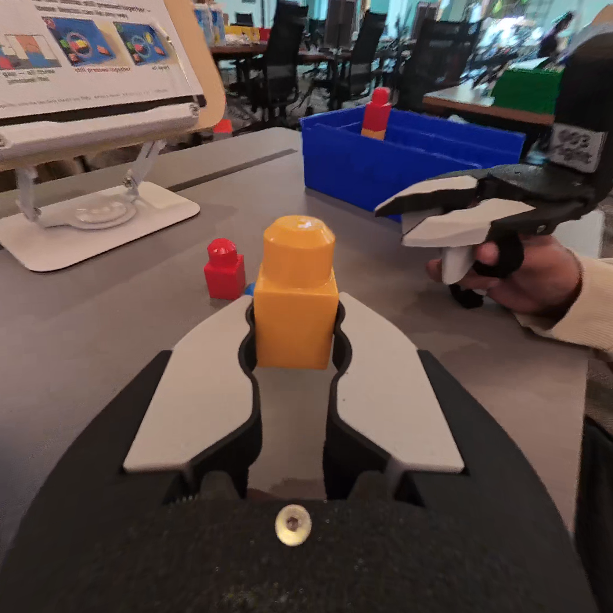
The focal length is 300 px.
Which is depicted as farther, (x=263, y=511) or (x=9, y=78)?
(x=9, y=78)

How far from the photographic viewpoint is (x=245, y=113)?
3652 mm

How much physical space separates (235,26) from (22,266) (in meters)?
3.265

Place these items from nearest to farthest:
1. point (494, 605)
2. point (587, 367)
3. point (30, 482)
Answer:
point (494, 605) < point (30, 482) < point (587, 367)

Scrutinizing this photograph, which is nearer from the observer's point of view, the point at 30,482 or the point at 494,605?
the point at 494,605

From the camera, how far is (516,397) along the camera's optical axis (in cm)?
24.4

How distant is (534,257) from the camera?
0.254m

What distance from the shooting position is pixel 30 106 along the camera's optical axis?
0.252 m

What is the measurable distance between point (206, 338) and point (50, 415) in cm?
19.6

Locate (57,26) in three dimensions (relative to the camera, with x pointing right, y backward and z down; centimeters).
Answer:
(-22.3, -26.7, -24.7)

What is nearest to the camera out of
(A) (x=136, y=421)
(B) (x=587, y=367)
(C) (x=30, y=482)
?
(A) (x=136, y=421)

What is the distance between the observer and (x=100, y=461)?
59 mm

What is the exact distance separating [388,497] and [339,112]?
0.610 m

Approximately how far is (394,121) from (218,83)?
340mm

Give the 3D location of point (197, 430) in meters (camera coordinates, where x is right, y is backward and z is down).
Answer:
(-0.026, -0.066, 0.029)

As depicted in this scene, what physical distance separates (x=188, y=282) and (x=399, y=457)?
30.7cm

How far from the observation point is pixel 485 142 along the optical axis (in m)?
0.509

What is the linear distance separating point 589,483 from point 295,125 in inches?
141.66

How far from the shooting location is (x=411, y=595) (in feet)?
0.132

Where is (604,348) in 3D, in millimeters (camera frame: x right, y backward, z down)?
(274, -281, 40)

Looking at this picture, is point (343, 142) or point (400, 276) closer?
point (400, 276)

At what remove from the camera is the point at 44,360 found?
235mm

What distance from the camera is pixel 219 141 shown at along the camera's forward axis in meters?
0.711
